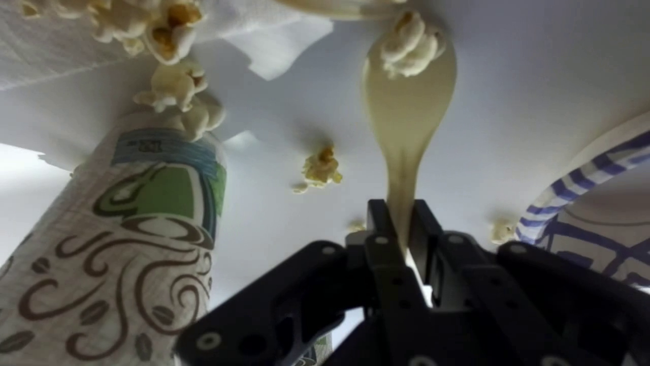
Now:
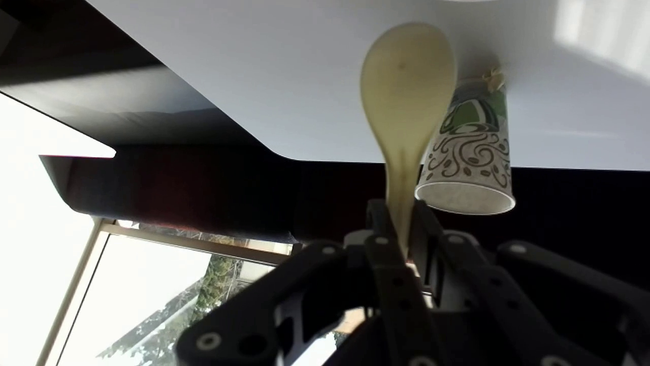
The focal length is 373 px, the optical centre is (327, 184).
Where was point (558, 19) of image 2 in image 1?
hidden
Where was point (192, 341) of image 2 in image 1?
on the gripper
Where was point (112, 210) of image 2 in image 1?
out of view
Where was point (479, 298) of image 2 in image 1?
on the gripper
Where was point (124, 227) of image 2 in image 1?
out of view
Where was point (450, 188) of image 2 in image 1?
out of view
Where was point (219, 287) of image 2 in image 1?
out of view
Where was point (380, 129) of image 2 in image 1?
moved
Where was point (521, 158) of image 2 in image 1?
hidden
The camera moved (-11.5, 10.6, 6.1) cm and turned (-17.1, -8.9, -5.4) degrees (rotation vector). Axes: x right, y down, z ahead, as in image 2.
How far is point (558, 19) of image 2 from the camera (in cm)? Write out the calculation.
Same point in image 1: hidden, so can't triangulate
Depth ≈ 26.9 cm
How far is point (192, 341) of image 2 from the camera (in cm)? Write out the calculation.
Same point in image 1: it moves with the camera, so can't triangulate
Depth ≈ 8.2 cm
